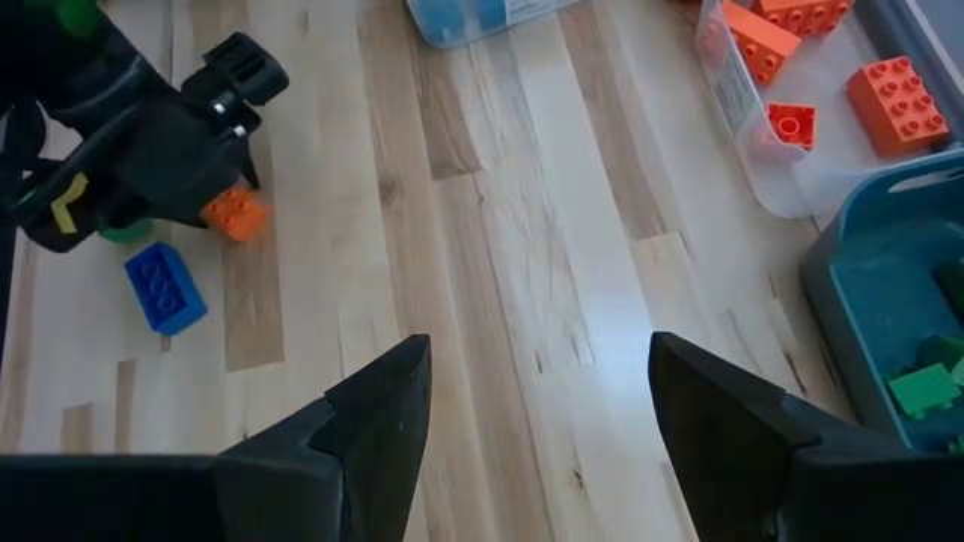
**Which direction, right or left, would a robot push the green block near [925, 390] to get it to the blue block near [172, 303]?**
Left

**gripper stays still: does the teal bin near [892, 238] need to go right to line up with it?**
No

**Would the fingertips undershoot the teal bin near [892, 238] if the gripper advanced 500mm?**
No

